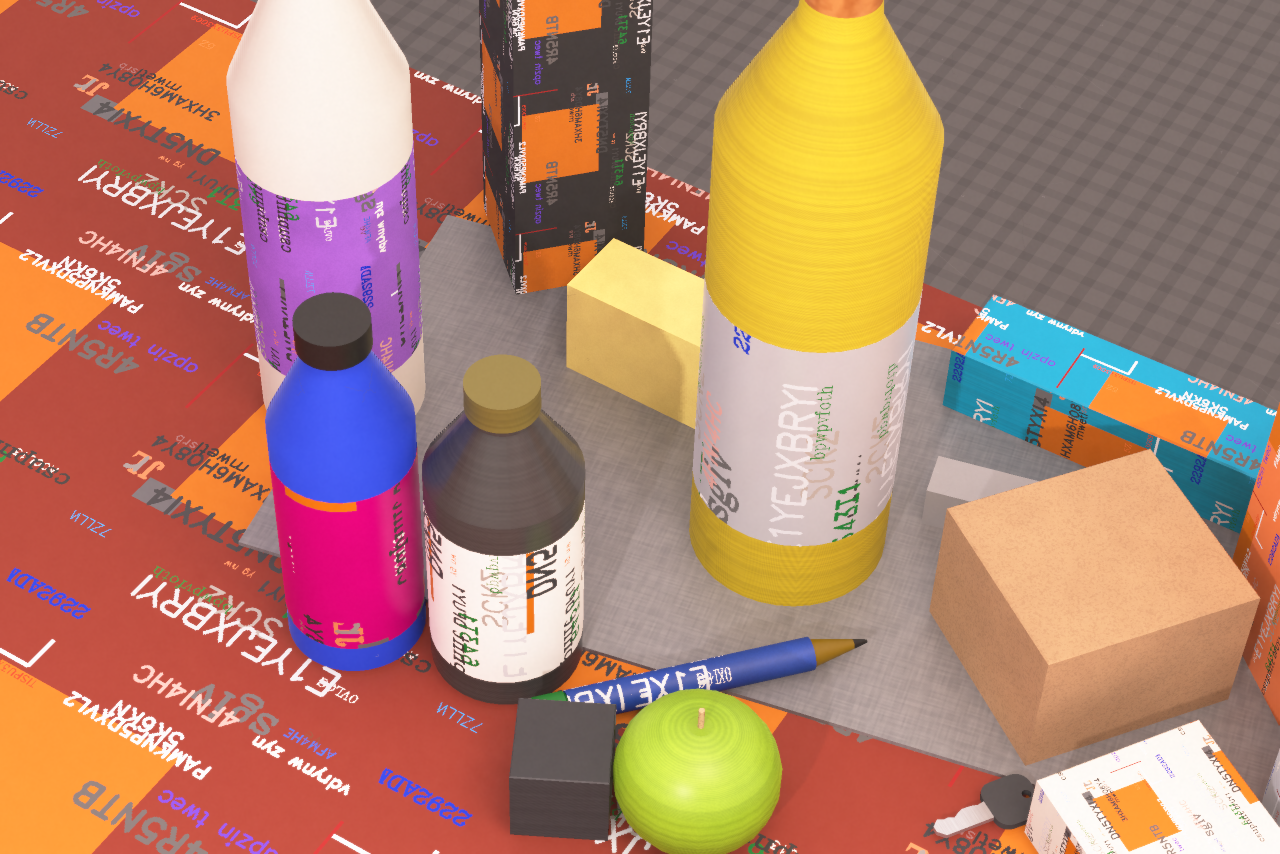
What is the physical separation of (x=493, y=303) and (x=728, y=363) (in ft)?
0.791

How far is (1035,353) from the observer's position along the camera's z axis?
1.153m

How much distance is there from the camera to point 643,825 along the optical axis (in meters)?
0.977

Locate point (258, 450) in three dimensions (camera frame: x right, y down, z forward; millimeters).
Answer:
(-175, 11, 1152)

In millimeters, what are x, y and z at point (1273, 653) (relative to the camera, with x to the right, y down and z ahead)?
(265, 95, 1048)

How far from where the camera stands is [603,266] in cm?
116.3

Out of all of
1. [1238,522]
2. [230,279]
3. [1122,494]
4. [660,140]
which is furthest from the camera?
[660,140]

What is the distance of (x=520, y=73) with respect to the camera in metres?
1.128

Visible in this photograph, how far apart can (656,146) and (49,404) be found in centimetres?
148.9

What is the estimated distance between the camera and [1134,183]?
258.1 centimetres

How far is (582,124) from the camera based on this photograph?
1.159m

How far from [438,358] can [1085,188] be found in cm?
150.1

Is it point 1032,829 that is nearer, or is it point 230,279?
point 1032,829

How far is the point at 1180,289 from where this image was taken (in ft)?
8.108

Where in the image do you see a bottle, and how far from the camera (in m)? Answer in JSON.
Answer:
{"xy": [504, 539], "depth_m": 0.977}

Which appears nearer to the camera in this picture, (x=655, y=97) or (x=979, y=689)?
(x=979, y=689)

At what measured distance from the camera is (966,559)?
103.9 cm

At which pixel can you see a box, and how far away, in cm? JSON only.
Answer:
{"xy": [1090, 605], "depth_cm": 100.9}

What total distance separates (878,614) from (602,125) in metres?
0.263
